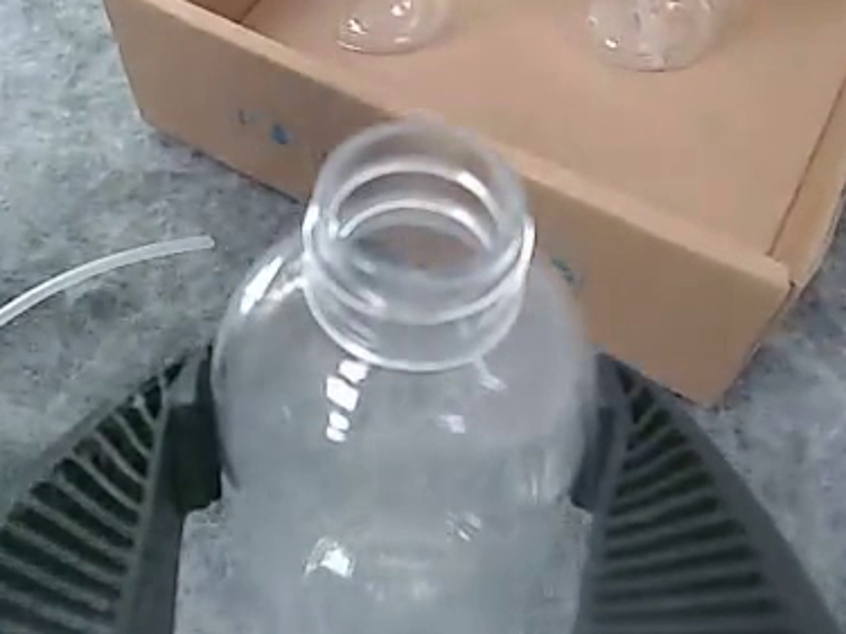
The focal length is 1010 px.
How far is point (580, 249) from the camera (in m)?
0.20
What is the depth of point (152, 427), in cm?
11.5
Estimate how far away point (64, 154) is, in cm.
26.7
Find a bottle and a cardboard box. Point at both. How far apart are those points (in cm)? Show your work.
Bottle: pixel (404, 371), depth: about 11.5 cm
Cardboard box: pixel (689, 190), depth: about 25.8 cm
Difference in the image plane: about 8.1 cm
Depth difference = 25.8 - 11.5 = 14.3 cm
Total distance = sqrt(difference in the image plane^2 + depth difference^2) = sqrt(8.1^2 + 14.3^2) = 16.4 cm
